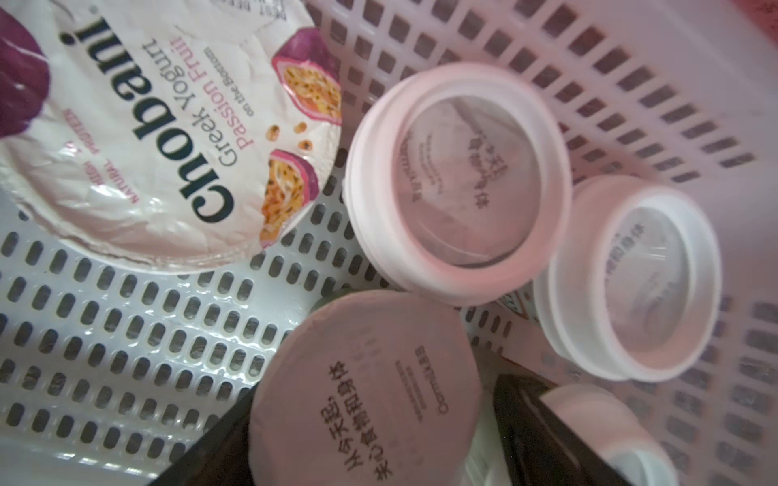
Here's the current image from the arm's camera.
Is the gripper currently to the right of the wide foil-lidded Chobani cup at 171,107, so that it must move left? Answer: yes
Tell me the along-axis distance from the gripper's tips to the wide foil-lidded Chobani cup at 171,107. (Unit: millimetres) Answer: 27 mm
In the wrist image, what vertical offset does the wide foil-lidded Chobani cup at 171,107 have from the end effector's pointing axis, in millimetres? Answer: 84 mm up
